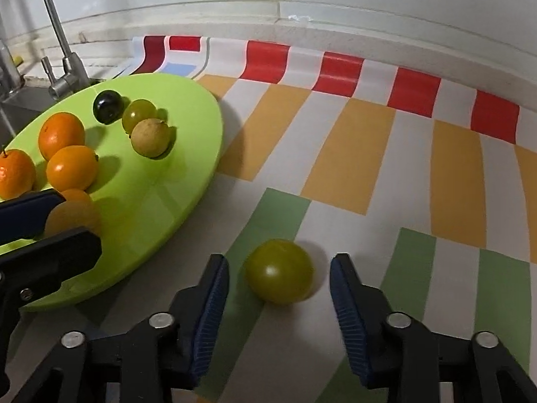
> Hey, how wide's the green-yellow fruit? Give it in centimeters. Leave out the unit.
2.9
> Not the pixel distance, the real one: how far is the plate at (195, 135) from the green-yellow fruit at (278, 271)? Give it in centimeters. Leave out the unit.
10.6
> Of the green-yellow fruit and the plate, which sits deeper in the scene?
plate
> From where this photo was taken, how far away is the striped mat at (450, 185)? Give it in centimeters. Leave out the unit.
16.9
